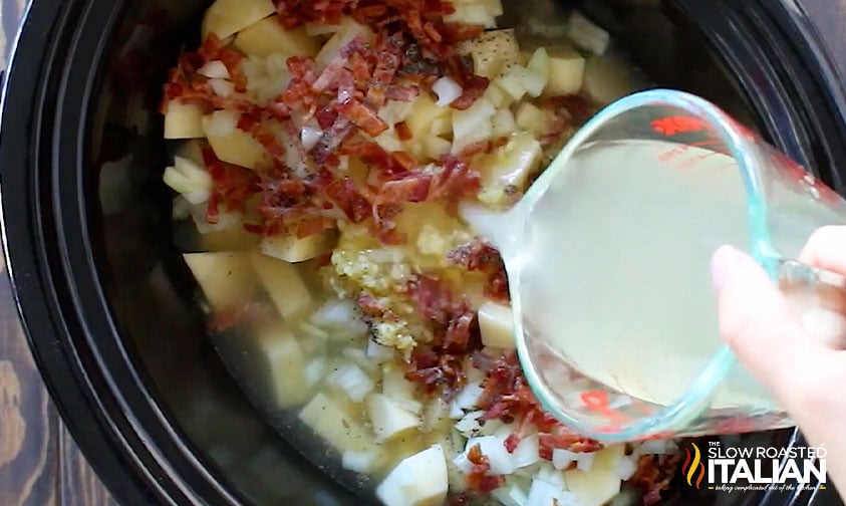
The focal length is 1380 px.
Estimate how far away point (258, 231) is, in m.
0.517
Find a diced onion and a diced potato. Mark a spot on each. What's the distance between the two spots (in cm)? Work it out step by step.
Diced onion: pixel (339, 315), depth ≈ 52.0 cm
Diced potato: pixel (282, 364), depth ≈ 52.3 cm
Offset in the image plane ≈ 2.9 cm
Depth offset = 52.3 − 52.0 = 0.3 cm
Total distance = √(offset in the image plane² + depth offset²) = √(2.9² + 0.3²) = 2.9 cm
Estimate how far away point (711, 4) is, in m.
0.461
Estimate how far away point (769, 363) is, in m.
0.325
